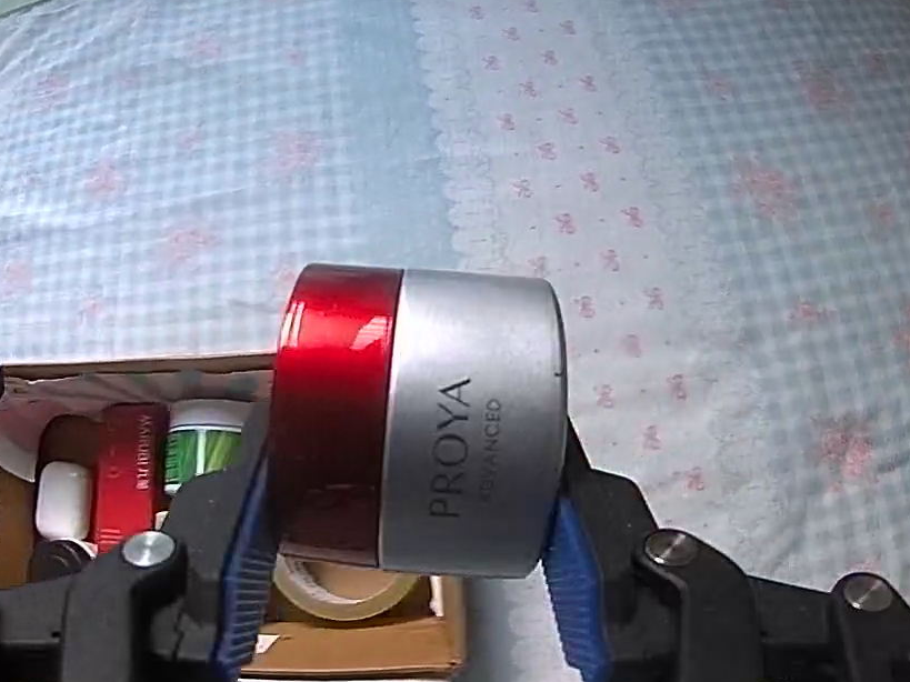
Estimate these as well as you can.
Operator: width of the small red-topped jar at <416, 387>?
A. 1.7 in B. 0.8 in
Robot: A
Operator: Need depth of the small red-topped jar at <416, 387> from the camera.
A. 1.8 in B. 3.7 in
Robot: B
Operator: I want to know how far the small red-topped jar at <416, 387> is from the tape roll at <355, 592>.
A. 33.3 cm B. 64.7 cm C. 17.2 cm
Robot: A
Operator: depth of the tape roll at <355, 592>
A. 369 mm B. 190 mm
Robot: A
